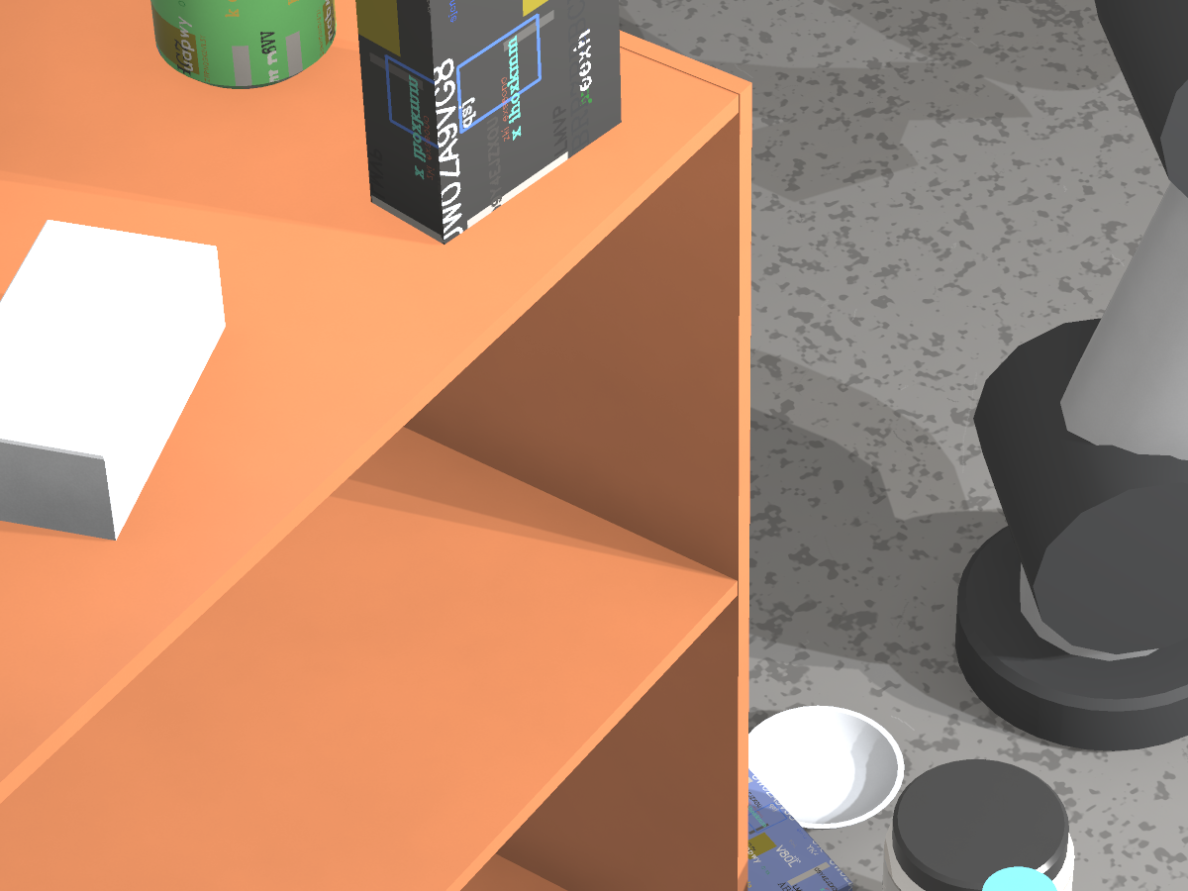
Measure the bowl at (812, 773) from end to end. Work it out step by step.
Actual size ≈ 6.2 cm
Endpoints: (780, 803), (872, 720)
Size in the image = √((872 - 780)² + (803 - 720)²) = 124 px
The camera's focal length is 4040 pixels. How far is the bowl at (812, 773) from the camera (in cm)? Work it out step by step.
Distance from the camera = focal length · actual size / size in the image = 4040 · 6.2 / 124 = 202.0 cm
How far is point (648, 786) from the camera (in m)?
1.76
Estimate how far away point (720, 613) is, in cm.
163.6
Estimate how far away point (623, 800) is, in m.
1.78
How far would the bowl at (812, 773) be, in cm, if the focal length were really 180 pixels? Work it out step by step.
Distance from the camera = focal length · actual size / size in the image = 180 · 6.2 / 124 = 9.0 cm
